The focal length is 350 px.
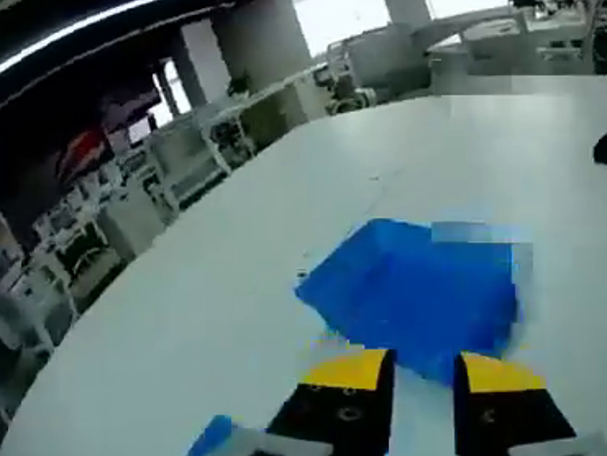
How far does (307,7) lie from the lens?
468.5 centimetres

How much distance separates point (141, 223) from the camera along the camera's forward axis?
2.794m

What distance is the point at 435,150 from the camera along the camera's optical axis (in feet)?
1.864

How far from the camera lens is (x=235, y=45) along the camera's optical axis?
226.52 inches

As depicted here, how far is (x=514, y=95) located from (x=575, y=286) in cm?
60.2

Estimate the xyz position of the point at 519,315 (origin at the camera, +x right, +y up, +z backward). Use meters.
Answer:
(0.170, -0.077, -0.236)

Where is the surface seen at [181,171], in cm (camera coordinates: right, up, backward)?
(-85.6, 35.5, -224.6)

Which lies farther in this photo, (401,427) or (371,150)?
(371,150)

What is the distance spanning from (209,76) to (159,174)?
4.333m

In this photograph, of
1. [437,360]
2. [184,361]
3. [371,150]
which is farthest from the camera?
[371,150]

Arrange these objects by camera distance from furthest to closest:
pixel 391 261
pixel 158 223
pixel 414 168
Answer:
pixel 158 223
pixel 414 168
pixel 391 261

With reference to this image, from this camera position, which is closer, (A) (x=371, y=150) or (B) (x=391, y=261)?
(B) (x=391, y=261)

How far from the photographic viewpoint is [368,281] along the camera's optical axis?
0.357 metres

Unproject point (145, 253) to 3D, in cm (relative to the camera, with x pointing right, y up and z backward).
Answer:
(-41.1, -6.9, -81.6)

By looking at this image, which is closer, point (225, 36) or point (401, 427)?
point (401, 427)

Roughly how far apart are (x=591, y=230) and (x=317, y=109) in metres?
4.090

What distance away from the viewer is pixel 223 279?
523 millimetres

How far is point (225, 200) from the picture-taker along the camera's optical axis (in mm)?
845

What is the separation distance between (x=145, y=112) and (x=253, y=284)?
2928 mm

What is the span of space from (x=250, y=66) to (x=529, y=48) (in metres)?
5.287

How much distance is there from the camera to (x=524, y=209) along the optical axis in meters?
0.335

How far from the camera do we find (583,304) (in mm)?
205

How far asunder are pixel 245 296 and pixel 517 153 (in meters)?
0.447
